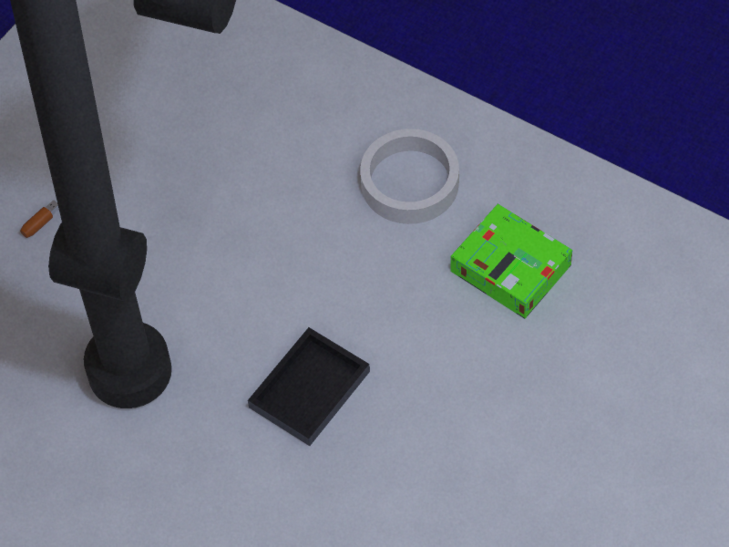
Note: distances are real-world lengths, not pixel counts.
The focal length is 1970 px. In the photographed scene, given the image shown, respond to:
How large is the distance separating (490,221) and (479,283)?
0.061 m

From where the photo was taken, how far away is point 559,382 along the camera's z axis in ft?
5.815

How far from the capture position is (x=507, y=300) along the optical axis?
1804mm

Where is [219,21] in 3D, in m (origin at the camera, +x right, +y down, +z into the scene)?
(-0.109, -0.188, 1.474)

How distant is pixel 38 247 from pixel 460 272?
1.314 feet

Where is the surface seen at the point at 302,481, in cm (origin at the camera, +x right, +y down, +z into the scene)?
(-5.5, 18.2, 172.9)

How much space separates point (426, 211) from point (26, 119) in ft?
1.356

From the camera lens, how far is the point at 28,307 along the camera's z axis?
1.834 metres

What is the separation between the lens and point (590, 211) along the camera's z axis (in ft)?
6.131

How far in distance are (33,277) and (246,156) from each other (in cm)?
23.8

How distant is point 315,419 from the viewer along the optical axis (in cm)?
175.8

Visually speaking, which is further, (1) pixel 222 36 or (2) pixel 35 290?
(1) pixel 222 36

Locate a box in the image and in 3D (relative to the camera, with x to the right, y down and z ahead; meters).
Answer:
(511,261), at (0.135, -0.011, 1.809)

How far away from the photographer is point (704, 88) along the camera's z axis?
274.8cm

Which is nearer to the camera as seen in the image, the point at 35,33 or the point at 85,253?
the point at 35,33

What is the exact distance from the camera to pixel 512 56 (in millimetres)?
2790

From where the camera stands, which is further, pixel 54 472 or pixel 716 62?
pixel 716 62

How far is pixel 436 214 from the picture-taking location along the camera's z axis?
1867 millimetres
